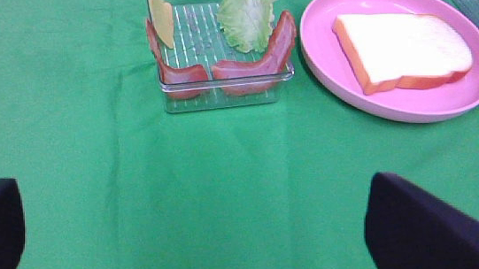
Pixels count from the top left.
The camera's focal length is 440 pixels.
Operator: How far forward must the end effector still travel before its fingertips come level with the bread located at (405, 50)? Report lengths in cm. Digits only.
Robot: 36.3
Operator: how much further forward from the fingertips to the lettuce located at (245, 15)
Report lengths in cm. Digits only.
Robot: 39.0
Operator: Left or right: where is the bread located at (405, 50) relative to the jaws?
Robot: right
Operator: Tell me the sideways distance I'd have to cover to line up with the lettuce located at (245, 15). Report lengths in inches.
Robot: right by 2.5
